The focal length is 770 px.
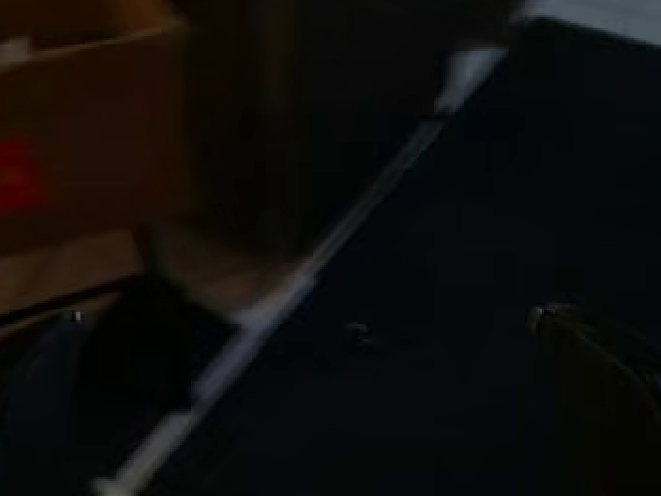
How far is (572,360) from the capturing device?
0.10 meters

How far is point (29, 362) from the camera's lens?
8.9 cm

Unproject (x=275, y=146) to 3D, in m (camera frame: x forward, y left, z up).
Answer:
(0.943, 0.069, 0.124)

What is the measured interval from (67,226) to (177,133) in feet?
0.38

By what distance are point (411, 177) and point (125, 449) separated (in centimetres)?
60.9

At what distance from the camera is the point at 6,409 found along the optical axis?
0.08 meters

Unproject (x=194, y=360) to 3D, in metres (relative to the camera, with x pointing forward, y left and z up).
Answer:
(1.004, 0.179, -0.146)

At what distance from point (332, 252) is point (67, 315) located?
3.383 feet

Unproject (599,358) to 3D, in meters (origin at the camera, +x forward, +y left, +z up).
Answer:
(0.096, -0.031, -0.013)

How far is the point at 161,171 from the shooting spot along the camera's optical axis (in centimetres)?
59.4

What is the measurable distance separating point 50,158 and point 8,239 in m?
0.09

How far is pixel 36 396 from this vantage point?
0.09 metres

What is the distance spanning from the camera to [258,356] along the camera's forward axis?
3.302 ft

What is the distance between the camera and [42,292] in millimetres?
1075

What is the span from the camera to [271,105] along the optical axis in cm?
90.2

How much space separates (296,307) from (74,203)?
519 mm

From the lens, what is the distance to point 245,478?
0.89m
